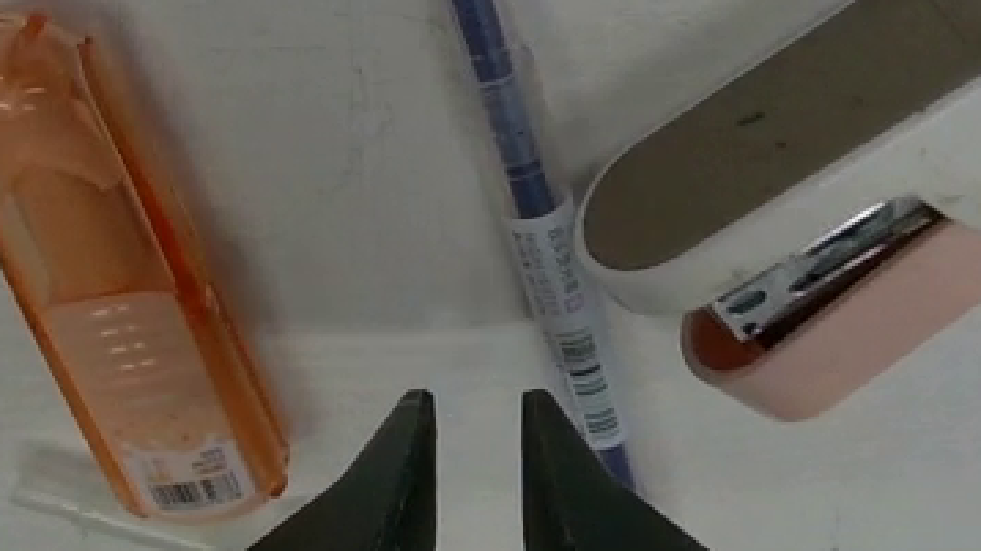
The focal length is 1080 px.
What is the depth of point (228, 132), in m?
0.139
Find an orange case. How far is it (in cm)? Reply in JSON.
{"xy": [116, 272], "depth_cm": 13.7}
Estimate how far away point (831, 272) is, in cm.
13.4
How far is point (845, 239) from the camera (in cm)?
13.0
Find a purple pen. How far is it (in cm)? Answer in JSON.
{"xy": [524, 201], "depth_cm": 14.2}
